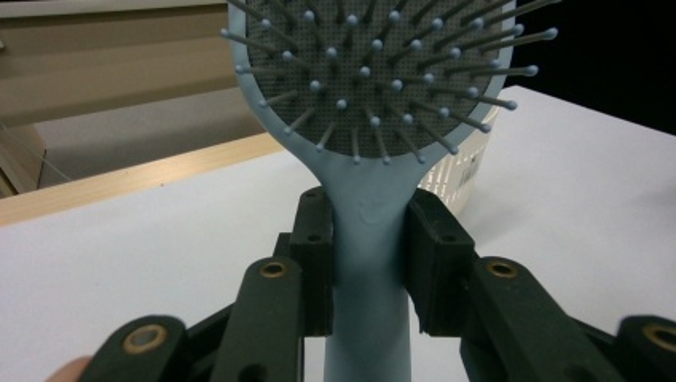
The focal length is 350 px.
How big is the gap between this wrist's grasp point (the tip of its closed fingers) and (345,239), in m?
0.023

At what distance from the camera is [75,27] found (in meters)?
1.196

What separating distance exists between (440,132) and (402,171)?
0.043ft

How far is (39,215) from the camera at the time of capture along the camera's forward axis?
349 mm

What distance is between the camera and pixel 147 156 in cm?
173.7

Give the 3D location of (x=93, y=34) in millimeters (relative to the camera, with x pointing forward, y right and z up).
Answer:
(1234, -881, 567)

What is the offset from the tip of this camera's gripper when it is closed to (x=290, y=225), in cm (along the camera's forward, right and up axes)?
(20.5, -5.3, -2.4)

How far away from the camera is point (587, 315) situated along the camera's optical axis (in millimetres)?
245

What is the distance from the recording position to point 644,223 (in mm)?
330

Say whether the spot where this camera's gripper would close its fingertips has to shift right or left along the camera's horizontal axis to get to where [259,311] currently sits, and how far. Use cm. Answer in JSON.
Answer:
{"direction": "left", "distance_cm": 2.3}

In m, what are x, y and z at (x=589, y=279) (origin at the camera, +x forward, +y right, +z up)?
(0.272, 0.199, -0.070)

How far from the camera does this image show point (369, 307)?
0.094 m

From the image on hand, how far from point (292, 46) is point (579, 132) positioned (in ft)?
1.779

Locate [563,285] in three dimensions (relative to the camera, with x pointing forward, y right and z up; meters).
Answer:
(0.266, 0.175, -0.073)

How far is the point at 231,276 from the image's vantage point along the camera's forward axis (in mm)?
266

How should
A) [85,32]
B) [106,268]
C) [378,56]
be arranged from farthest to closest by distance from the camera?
[85,32], [106,268], [378,56]

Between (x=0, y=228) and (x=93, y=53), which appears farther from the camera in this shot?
(x=93, y=53)

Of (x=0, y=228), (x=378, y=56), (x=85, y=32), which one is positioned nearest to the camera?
(x=378, y=56)

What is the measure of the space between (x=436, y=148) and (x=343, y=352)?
0.062 meters

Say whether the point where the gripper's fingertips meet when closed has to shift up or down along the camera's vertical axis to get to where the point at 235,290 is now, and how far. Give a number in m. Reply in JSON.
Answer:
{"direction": "down", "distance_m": 0.066}

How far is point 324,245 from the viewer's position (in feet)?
0.249

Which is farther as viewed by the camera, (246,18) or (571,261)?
(571,261)

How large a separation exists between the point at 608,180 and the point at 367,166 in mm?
429

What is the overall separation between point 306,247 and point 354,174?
0.022 m

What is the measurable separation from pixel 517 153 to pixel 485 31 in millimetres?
407

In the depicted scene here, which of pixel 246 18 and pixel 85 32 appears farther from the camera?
pixel 85 32

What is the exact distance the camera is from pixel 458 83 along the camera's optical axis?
0.082 meters
